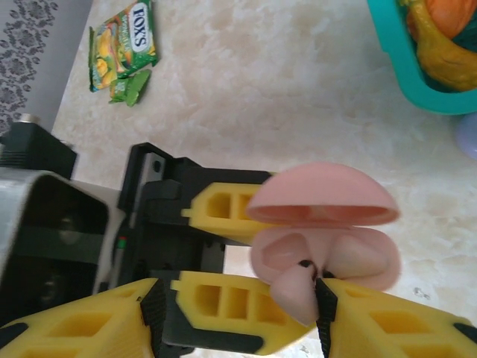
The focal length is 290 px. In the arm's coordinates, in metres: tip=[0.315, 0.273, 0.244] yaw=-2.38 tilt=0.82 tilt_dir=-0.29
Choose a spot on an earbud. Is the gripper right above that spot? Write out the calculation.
Earbud: pixel (297, 294)
Where the gripper would land: (258, 288)
Error right in the image ≈ 0.017 m
Error up in the image ≈ 0.000 m
Image right, in the arm's axes = (cos(yaw), sin(yaw)) = (cos(-2.38), sin(-2.38)) = (-0.724, -0.690)
Image up, in the arm's axes = (-sin(yaw), cos(yaw)) = (0.690, -0.724)
Move = error right · image right + error up · image up = 0.017 · (-0.724, -0.690) + 0.000 · (0.690, -0.724) = (-0.012, -0.012) m
Goal = tip + move = (0.315, 0.273) + (-0.012, -0.012) = (0.303, 0.261) m
Length of the move = √((-0.012)² + (-0.012)²) = 0.017 m
Lined up (within 0.02 m)? 0.017 < 0.02, so yes
